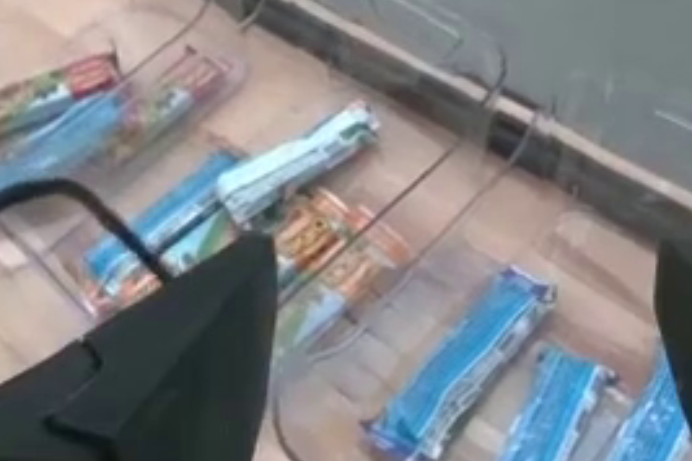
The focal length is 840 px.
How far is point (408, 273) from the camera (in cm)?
49.7
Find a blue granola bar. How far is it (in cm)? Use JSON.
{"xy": [413, 428], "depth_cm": 41.7}
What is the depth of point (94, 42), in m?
0.648
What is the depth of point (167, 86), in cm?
58.7
